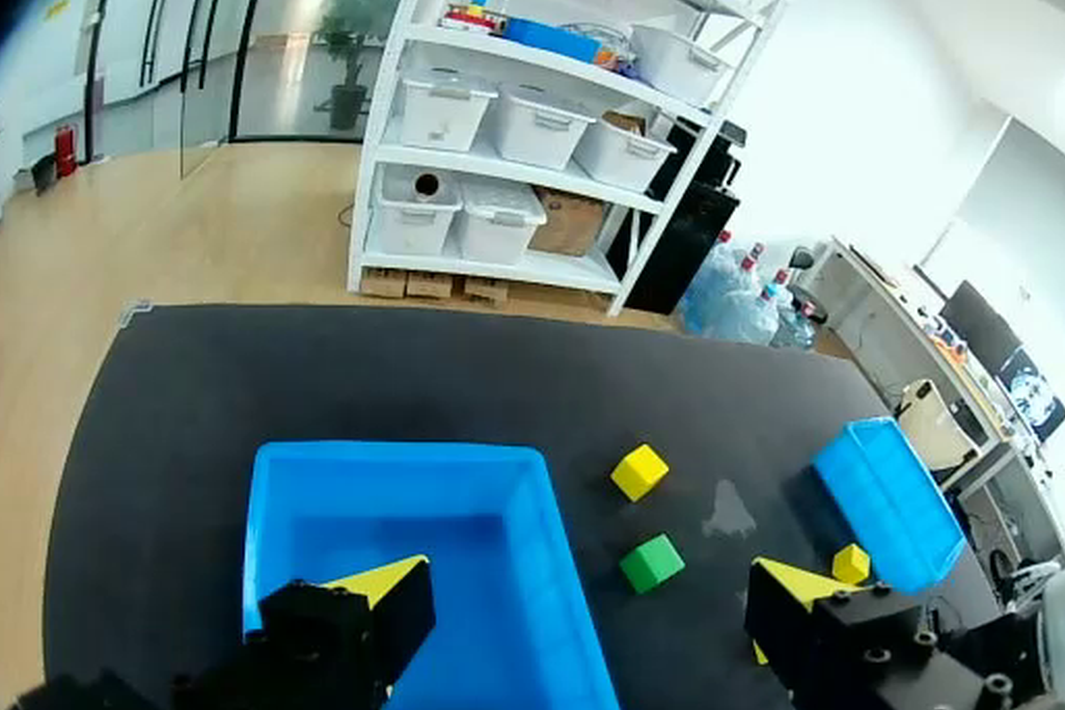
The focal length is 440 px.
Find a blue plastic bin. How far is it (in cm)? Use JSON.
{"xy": [885, 490], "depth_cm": 40.6}
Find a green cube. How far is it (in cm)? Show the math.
Pixel: (654, 561)
Edges: (627, 579), (673, 550)
Apparent size = sqrt((673 - 627)^2 + (579 - 550)^2) = 54 px
True size: about 3.9 cm
Distance from the camera = focal length * true size / apparent size = 440 * 3.9 / 54 = 31.8 cm
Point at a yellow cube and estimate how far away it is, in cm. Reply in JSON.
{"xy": [640, 470], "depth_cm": 34.8}
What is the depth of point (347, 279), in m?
1.43
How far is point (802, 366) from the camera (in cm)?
69.1
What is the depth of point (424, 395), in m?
0.34
